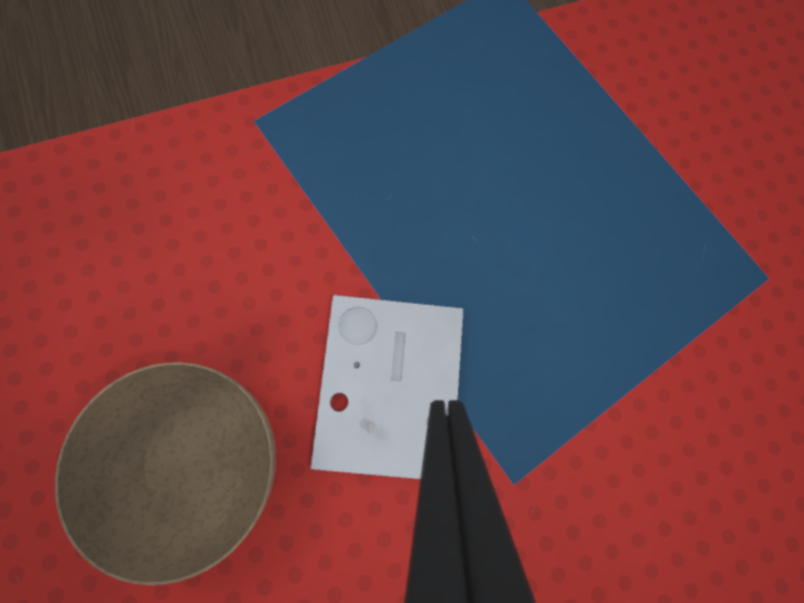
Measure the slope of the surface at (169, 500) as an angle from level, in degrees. 2°
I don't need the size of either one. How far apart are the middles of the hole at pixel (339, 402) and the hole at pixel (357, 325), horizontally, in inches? 2.0 inches
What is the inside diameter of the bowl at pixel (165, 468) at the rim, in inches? 4.4 inches
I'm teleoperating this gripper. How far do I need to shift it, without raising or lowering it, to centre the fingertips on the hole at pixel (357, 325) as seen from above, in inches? 2.4 inches
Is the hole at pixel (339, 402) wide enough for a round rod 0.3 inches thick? yes
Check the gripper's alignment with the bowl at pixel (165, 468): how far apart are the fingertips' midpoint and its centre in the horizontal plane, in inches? 5.3 inches
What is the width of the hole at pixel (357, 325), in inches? 1.1 inches
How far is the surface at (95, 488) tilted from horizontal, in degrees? 64°
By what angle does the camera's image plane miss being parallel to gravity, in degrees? 77°
